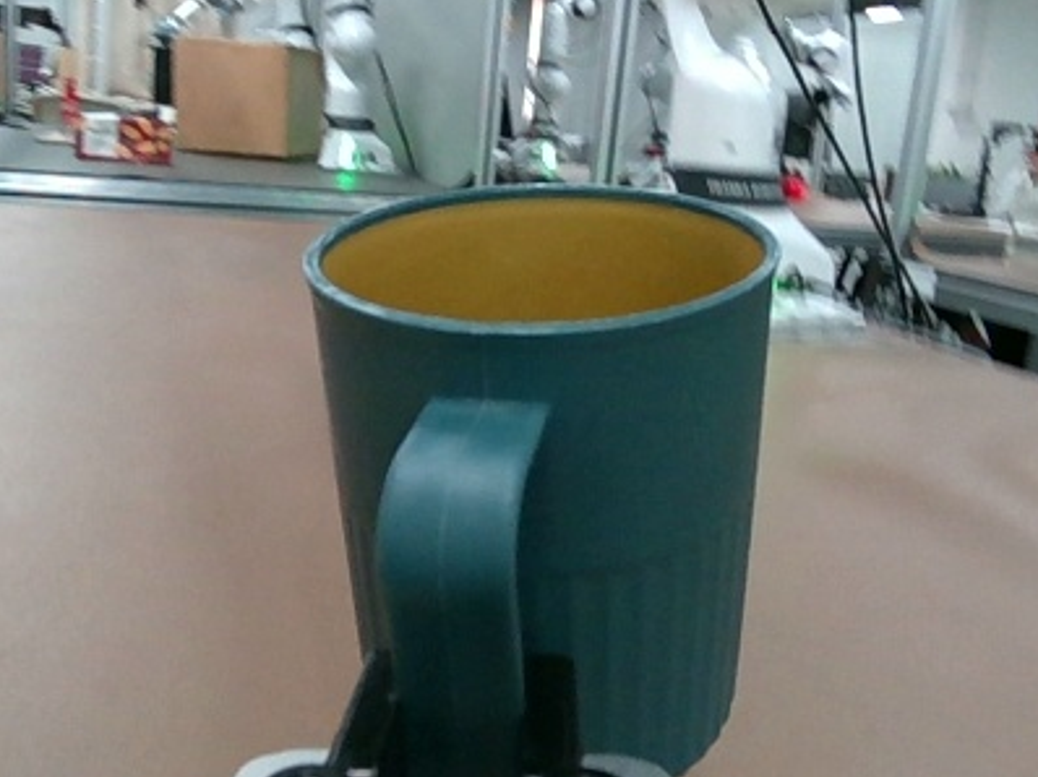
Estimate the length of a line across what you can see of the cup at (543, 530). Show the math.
Actual size ≈ 6.8 cm
Edges: (348, 559), (753, 500)
Size in the image = √((753 − 348)² + (559 − 500)²) = 409 px
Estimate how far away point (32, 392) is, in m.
0.585
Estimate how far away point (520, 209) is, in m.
0.204
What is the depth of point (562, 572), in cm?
14.4
